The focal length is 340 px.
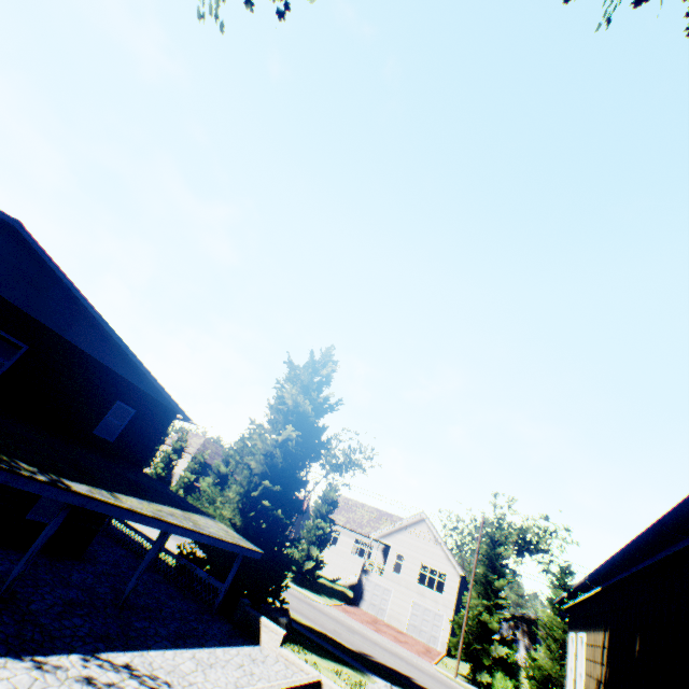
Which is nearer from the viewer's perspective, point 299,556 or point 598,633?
point 598,633

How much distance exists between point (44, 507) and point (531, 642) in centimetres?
6496

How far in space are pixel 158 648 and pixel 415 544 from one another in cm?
3392

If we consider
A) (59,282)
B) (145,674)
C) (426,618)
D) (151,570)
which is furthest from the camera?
(426,618)

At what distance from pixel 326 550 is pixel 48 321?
44594mm

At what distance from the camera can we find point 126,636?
1026cm

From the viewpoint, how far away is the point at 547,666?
26328mm

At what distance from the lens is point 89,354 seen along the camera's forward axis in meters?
14.3

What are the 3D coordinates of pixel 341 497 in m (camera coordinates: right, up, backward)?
(-0.42, -24.19, -54.31)

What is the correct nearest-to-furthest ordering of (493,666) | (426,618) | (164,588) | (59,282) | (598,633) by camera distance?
(598,633) → (59,282) → (164,588) → (493,666) → (426,618)

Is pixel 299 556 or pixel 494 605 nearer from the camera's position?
pixel 494 605

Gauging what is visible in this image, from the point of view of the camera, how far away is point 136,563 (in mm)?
17781

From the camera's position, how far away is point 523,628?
51969 mm

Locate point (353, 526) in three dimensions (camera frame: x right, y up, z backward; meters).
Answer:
(1.25, -24.88, -46.97)

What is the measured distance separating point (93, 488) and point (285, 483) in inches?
414

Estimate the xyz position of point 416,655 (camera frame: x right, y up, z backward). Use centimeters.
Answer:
(592, -2567, -2847)

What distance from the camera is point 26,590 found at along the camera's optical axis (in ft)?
33.6

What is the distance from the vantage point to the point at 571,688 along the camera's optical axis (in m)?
9.73

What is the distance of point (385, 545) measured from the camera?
140ft

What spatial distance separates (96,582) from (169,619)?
3.14m

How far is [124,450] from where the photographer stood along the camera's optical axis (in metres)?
15.9

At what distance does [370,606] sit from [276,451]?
27.7 meters

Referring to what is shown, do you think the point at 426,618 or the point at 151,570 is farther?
the point at 426,618
